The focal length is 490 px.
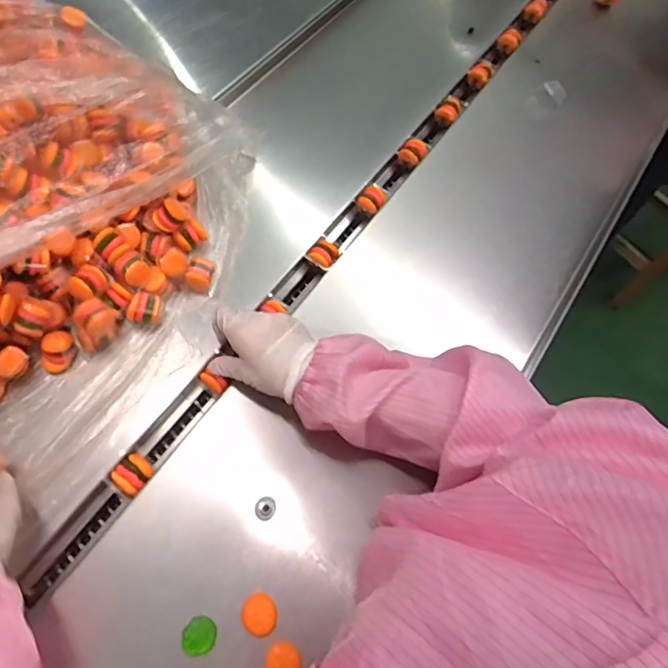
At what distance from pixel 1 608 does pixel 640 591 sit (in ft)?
1.192

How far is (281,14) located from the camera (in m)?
2.077

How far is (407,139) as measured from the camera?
653mm

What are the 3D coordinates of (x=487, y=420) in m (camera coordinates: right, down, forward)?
(0.113, 0.062, 0.414)

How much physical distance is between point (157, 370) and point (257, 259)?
1223 millimetres

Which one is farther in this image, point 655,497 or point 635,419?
point 635,419

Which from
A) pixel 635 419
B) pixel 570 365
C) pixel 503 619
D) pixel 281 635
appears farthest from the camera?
pixel 570 365

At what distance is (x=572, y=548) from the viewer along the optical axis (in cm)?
30.4

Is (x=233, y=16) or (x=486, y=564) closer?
(x=486, y=564)

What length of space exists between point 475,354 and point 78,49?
509 mm

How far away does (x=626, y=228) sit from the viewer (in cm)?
166.3

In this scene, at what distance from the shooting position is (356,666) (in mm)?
291

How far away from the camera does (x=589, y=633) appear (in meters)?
0.249

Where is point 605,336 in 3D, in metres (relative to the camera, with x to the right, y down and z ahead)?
(0.836, -0.019, 1.709)

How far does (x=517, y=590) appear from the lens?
27.5 cm

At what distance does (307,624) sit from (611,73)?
1018mm

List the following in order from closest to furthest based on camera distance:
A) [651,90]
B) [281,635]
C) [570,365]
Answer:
[281,635] → [651,90] → [570,365]

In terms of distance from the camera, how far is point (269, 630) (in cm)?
42.6

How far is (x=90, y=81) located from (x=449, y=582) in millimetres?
489

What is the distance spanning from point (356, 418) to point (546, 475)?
14.0 cm

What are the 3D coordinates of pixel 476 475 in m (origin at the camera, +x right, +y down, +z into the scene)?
(0.102, 0.101, 0.409)

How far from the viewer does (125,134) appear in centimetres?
48.1

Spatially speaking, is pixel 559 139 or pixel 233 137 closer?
pixel 233 137
